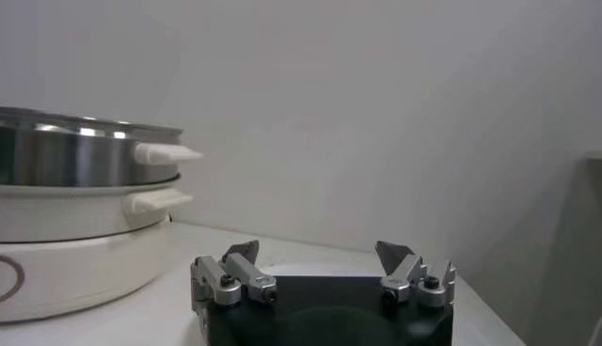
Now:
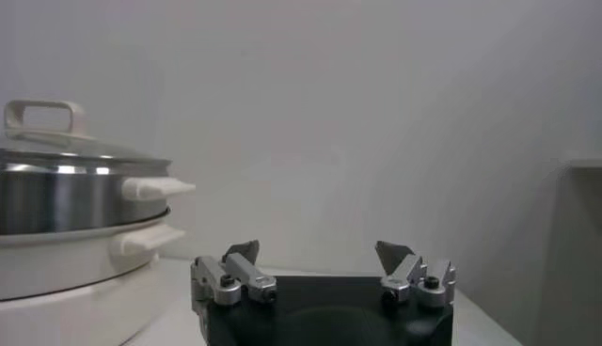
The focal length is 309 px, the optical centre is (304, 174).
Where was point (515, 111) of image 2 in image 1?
[532, 99]
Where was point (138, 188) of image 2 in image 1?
[148, 153]
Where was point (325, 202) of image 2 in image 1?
[332, 180]
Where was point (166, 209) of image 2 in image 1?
[177, 174]
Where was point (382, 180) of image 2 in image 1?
[389, 161]
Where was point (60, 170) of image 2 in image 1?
[82, 132]
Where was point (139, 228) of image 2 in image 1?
[150, 190]
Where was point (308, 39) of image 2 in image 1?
[323, 18]
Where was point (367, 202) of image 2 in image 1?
[372, 183]
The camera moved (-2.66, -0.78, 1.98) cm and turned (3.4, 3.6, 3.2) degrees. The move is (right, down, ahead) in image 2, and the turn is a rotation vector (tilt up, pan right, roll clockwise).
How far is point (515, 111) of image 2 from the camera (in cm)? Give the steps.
Same point in image 1: (532, 99)
Lens distortion: small
Without the rotation = (532, 99) rotated by (-3.4, -3.6, -3.2) degrees = (497, 110)
Disparity in x = 497 - 515 = -18 px
Pixels from centre = 497 - 304 = 193 px
Depth = (focal length · move right - pixels from centre · move ahead) / disparity = (309 · (-2.66) - 193 · 1.98) / (-18) = (-821.94 - 382.14) / (-18) = -1204.08 / (-18) = 66.9 cm
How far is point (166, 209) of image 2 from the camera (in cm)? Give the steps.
Same point in image 1: (177, 174)
Lens distortion: small
Without the rotation = (177, 174) rotated by (-3.4, -3.6, -3.2) degrees = (154, 200)
Disparity in x = 154 - 166 = -12 px
Pixels from centre = 154 - 304 = -150 px
Depth = (focal length · move right - pixels from centre · move ahead) / disparity = (309 · (-2.66) - (-150) · 1.98) / (-12) = (-821.94 - (-297)) / (-12) = -524.94 / (-12) = 43.7 cm
